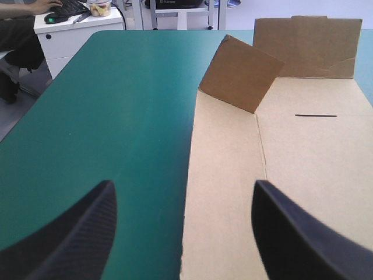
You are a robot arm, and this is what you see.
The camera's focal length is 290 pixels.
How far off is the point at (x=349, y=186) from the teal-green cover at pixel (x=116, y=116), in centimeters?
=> 34.3 cm
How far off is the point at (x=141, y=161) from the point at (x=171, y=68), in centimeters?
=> 27.1 cm
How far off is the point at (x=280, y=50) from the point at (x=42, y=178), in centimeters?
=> 38.7 cm
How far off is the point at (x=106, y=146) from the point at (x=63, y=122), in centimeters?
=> 10.4 cm
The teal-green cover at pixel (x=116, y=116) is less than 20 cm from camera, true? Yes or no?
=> No
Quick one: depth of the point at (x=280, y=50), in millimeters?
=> 452 mm
